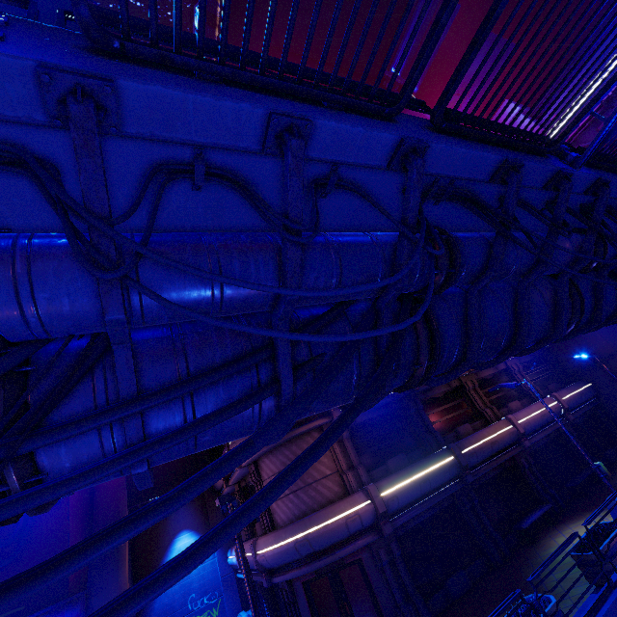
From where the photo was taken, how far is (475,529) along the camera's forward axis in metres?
13.8

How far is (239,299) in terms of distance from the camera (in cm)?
302

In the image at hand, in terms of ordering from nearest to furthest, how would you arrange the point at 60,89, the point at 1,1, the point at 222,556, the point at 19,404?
the point at 60,89
the point at 19,404
the point at 1,1
the point at 222,556

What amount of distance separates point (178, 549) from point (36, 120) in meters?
25.9

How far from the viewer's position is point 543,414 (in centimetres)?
1833

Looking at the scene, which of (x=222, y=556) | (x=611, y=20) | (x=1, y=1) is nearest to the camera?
(x=1, y=1)

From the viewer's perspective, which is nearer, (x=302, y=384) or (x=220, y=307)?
(x=220, y=307)

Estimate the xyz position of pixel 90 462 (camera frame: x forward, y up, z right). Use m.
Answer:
(2.80, -1.39, -1.98)

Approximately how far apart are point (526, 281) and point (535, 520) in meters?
14.4

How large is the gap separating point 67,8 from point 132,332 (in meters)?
7.57

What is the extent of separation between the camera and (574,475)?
58.7 feet

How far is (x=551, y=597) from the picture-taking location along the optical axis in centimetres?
795

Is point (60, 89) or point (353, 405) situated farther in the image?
point (353, 405)

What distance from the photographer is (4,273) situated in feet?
6.99

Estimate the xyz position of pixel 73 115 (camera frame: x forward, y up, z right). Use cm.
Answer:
(192, 120, -146)

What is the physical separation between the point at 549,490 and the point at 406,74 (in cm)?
5232

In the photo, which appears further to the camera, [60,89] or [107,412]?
[107,412]

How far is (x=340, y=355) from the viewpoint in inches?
138

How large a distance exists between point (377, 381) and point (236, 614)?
2410cm

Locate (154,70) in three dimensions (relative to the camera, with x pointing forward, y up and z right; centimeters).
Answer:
(227, 175, -113)

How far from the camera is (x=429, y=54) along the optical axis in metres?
3.00

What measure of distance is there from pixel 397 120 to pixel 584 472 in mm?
22265

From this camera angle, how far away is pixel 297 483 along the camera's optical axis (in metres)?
13.5
